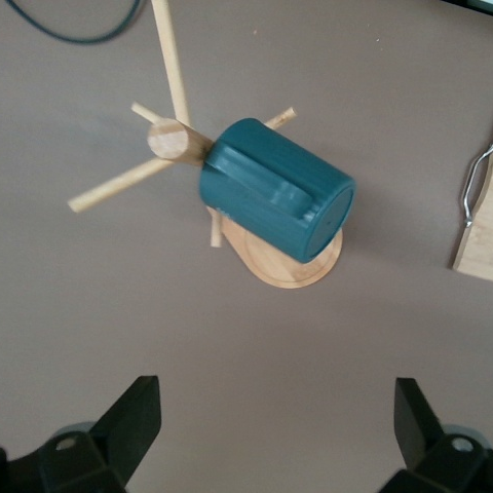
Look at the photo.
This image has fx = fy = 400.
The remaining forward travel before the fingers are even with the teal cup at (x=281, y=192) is 10.9 centimetres.
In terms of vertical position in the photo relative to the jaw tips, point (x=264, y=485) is further down.
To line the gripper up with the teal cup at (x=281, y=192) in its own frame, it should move 0.3 centimetres left and 9.2 centimetres up.
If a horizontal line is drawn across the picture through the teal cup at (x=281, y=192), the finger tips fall below it.
